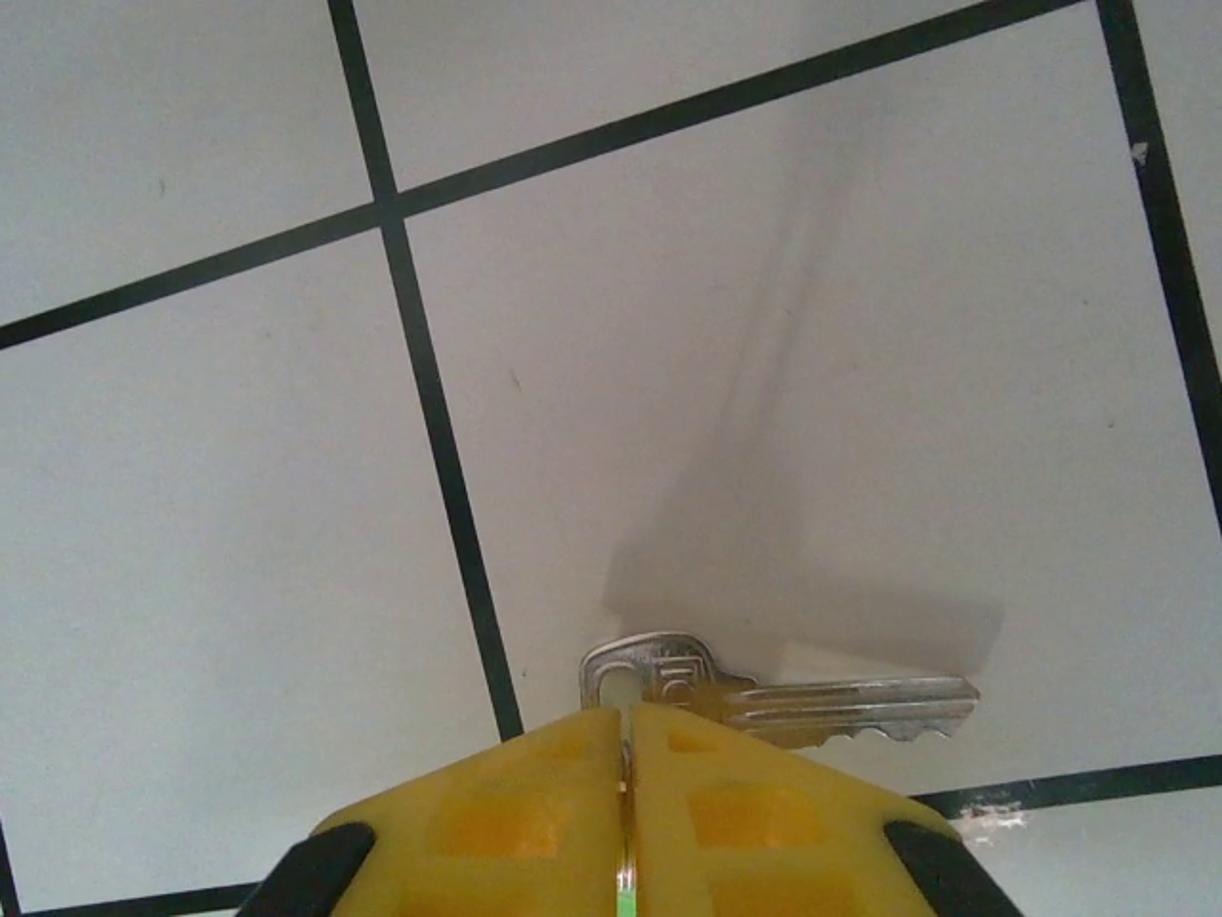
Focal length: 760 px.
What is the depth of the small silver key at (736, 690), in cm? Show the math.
True size ≈ 5.2 cm
Opposite edges: (581, 665), (958, 726)
Apparent size = √((958 - 581)² + (726 - 665)²) = 382 px
Distance from the camera = focal length × true size / apparent size = 760 × 5.2 / 382 = 10.3 cm
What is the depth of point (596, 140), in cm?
10.6
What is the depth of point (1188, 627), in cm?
9.4
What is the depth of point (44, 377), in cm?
12.6
